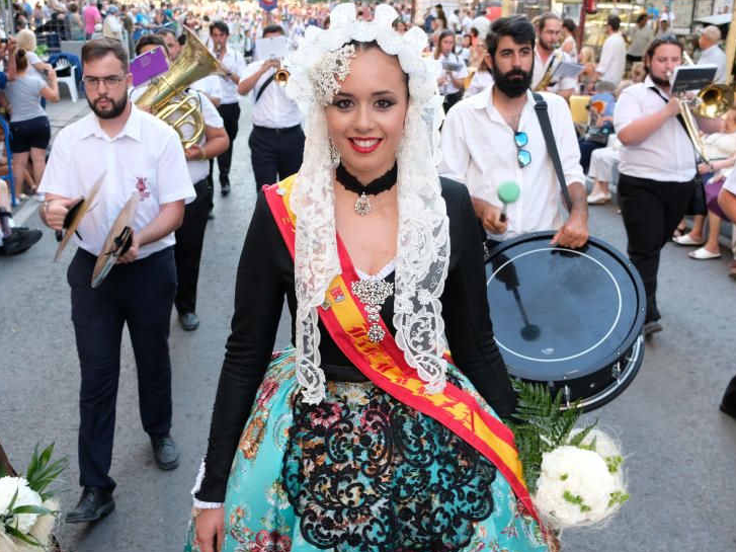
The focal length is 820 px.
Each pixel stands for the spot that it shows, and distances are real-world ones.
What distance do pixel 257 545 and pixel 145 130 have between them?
7.73 feet

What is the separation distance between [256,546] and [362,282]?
0.71 metres

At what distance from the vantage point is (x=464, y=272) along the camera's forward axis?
2222 millimetres

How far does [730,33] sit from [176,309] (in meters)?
8.31

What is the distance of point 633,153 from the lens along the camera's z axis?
5614 millimetres

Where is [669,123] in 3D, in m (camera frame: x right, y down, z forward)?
(2.01, -1.02, 5.48)

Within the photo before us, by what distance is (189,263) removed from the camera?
235 inches

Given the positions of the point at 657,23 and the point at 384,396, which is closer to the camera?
the point at 384,396

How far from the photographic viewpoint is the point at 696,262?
309 inches

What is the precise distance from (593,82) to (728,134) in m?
6.34

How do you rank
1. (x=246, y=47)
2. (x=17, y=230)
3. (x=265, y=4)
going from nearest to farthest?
(x=17, y=230) → (x=265, y=4) → (x=246, y=47)

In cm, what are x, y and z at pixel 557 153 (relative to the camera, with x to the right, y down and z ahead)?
(95, -62, 414)

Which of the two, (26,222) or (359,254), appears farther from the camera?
(26,222)

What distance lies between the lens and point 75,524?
380 centimetres

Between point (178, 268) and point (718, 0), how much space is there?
62.6 feet

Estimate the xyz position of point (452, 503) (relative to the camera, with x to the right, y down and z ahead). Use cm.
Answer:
(20, 55, 200)

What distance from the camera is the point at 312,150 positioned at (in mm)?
2160

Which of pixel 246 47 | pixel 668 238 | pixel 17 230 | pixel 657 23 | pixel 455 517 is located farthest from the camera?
pixel 246 47

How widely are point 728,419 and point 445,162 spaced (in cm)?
230

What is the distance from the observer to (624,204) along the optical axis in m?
5.71

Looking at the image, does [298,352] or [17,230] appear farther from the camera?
[17,230]

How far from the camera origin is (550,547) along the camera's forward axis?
2.17m

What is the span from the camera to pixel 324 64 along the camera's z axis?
2017 millimetres
